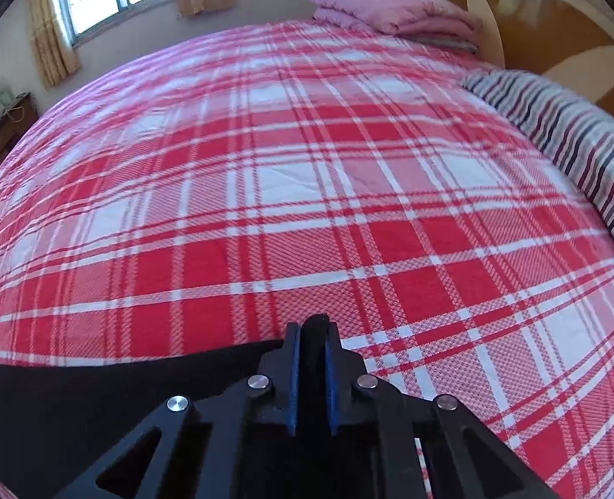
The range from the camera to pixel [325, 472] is 0.084 meters.
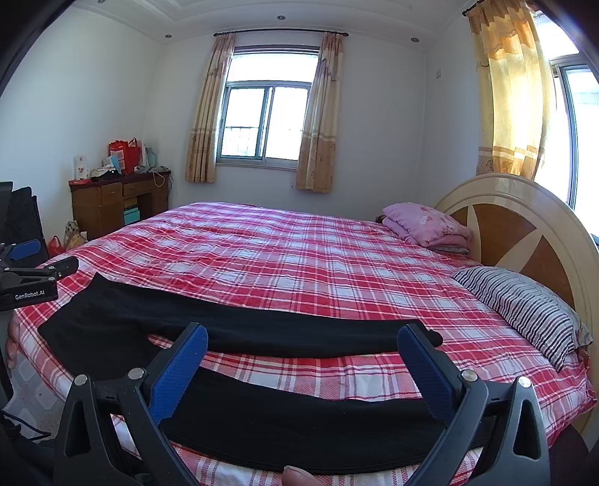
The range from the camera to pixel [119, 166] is 1.636 meters.
